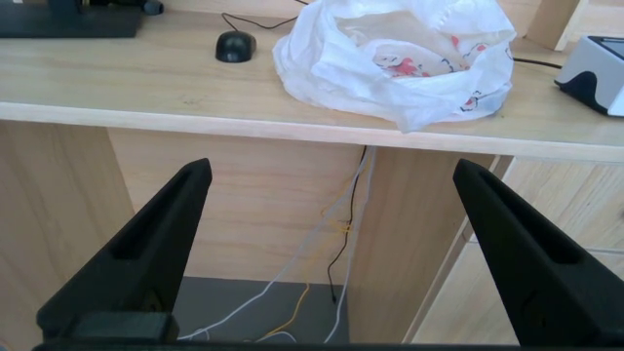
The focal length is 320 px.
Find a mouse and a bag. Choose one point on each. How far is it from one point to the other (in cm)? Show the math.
Mouse: at (237, 42), depth ≈ 44.2 cm
Bag: at (404, 61), depth ≈ 46.4 cm
Difference in the image plane ≈ 24.0 cm
Depth difference = 46.4 − 44.2 = 2.2 cm
Total distance = √(difference in the image plane² + depth difference²) = √(24.0² + 2.2²) = 24.1 cm
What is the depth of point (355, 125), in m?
0.301
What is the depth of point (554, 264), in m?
0.081
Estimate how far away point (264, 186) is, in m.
0.952
